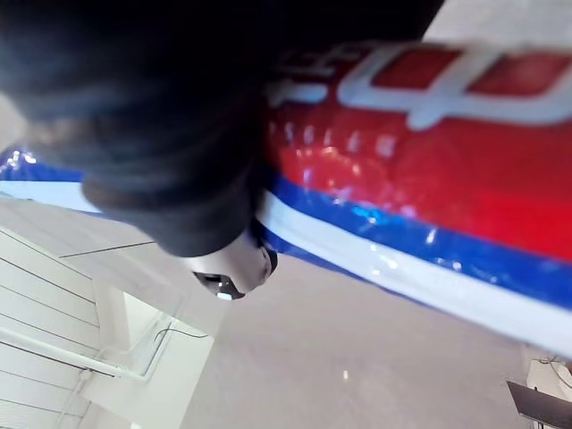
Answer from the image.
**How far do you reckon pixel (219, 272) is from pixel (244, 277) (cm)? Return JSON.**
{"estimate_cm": 1.0}

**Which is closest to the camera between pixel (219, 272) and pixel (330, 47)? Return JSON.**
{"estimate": "pixel (330, 47)"}

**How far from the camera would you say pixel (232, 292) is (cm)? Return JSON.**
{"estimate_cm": 9.8}

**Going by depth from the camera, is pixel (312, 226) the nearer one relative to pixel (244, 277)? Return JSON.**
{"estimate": true}

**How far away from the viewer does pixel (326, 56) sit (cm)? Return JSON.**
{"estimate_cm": 6.3}

